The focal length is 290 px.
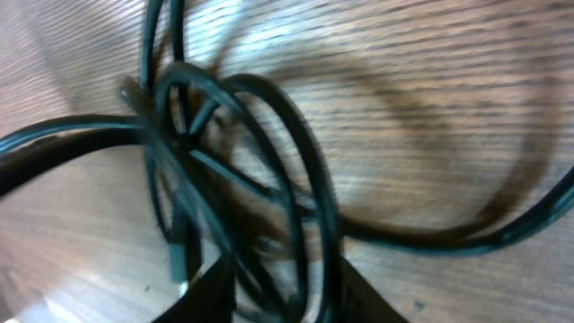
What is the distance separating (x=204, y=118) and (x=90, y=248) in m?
0.22

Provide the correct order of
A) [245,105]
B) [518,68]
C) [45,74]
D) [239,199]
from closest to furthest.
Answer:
[518,68] < [245,105] < [239,199] < [45,74]

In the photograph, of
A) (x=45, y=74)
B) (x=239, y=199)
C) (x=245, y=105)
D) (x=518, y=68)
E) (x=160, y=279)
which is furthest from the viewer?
(x=160, y=279)

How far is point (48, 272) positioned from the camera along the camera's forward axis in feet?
1.20

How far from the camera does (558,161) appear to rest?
7.6 centimetres

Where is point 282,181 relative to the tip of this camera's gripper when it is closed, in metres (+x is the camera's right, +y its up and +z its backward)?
(-0.001, 0.027, -0.019)

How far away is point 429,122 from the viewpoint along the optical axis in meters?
0.09

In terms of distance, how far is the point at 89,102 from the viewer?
0.18 m

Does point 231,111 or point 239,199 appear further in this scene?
point 239,199

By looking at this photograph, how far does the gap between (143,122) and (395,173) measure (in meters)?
0.11

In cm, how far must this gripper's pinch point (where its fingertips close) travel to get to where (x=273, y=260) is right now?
5.1

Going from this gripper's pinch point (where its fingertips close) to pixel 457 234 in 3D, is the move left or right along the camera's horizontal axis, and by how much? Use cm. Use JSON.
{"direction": "right", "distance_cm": 5.8}

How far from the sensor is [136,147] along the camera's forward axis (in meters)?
0.17

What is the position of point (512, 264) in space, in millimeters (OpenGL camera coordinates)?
(72, -33, -91)

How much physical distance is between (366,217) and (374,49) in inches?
2.36

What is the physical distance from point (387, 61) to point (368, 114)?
17mm

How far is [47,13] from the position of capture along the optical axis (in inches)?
6.39

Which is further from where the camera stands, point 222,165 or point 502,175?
point 222,165

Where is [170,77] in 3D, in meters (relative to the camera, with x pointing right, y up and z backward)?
(-0.047, 0.034, -0.121)

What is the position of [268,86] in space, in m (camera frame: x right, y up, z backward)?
(-0.006, 0.027, -0.105)

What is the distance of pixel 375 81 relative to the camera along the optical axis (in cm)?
9.1

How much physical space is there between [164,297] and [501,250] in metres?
0.22

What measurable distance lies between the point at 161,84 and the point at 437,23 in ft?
0.35

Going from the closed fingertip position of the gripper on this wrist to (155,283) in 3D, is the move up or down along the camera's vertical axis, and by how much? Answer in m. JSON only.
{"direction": "down", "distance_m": 0.060}

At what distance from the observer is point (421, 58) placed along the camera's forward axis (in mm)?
82

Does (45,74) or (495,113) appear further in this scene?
(45,74)

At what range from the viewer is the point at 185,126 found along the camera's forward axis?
134 millimetres
